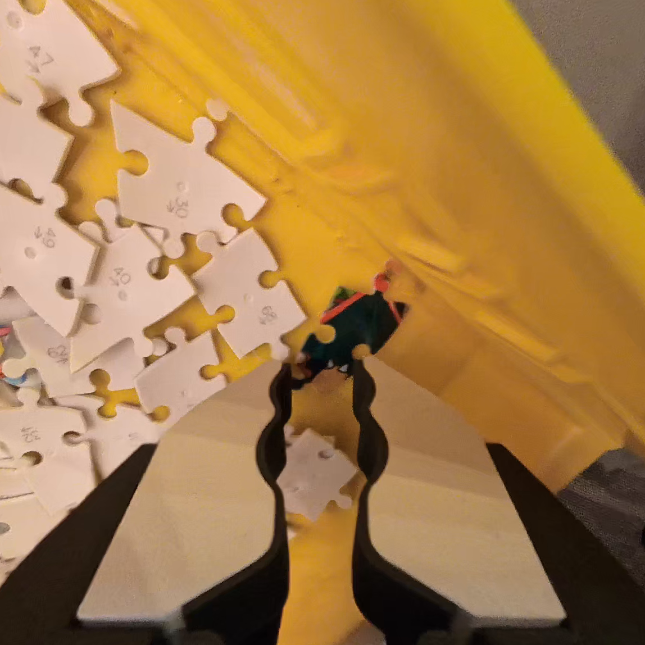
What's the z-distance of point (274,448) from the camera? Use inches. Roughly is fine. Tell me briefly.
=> The range from the camera to point (274,448) is 4 inches.
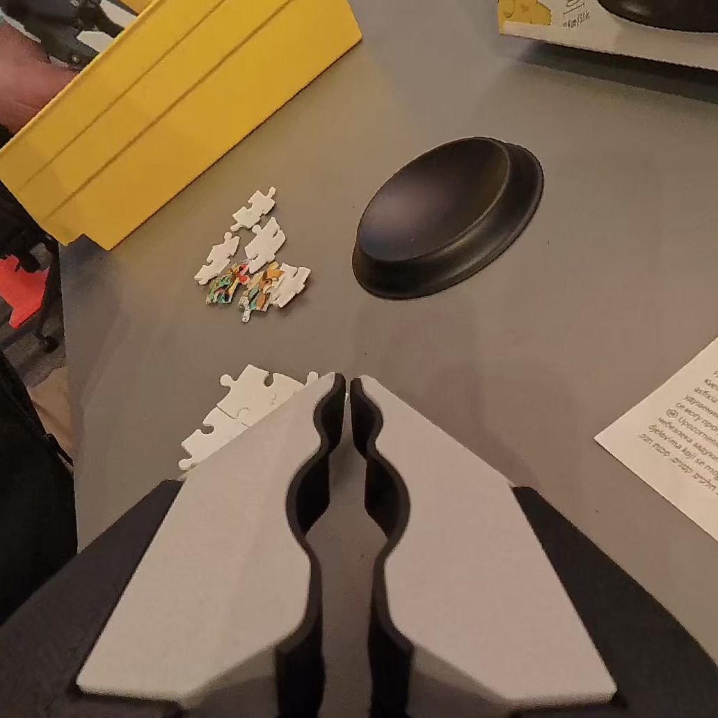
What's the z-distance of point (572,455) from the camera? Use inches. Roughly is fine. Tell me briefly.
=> The range from the camera to point (572,455) is 6 inches.
